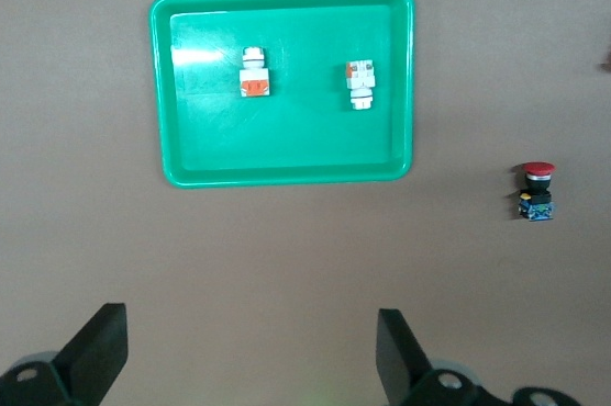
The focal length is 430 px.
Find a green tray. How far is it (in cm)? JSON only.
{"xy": [299, 135], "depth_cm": 59.1}
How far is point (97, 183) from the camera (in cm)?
60.5
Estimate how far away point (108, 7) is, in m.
0.556
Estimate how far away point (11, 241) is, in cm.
62.2
